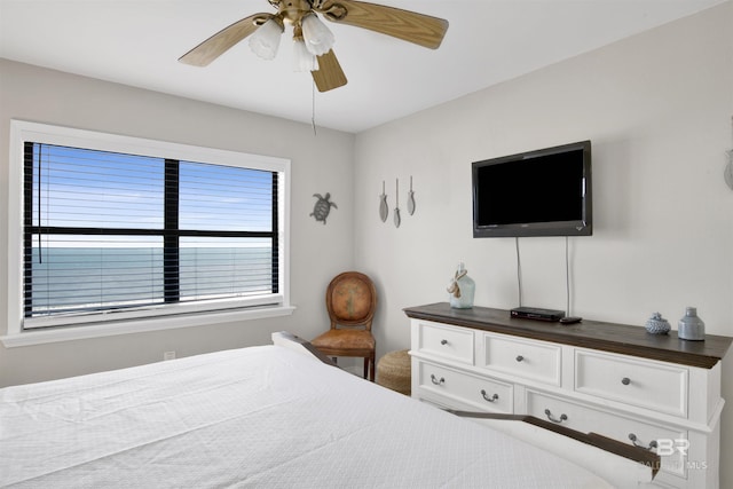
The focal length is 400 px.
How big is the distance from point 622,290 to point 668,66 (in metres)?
1.20

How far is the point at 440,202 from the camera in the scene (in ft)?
10.8

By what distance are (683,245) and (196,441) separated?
7.76 feet

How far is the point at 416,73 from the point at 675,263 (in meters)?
1.87

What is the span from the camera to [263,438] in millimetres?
1252

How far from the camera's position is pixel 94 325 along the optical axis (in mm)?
2777

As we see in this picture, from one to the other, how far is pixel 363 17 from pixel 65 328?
2.70 m

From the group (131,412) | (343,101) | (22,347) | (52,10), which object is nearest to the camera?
(131,412)

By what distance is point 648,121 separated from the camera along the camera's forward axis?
2182 millimetres

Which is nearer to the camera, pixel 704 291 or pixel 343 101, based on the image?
pixel 704 291

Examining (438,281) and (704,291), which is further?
(438,281)

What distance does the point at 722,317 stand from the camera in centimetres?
195

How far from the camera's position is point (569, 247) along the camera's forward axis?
2.50 meters

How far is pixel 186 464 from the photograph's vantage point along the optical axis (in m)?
1.12

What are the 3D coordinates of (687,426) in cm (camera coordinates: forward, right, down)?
(167, 132, 75)

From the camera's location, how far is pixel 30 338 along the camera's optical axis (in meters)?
2.54

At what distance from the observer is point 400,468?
1.08 metres

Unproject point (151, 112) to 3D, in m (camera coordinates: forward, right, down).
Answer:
(3.00, -1.59, -0.98)

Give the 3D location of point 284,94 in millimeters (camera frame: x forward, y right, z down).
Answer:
(3076, -622, -1140)

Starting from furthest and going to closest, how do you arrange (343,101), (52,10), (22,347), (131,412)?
(343,101) > (22,347) > (52,10) > (131,412)

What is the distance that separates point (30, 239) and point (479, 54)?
307 centimetres

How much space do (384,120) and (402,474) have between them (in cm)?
321

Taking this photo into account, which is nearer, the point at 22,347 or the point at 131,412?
the point at 131,412
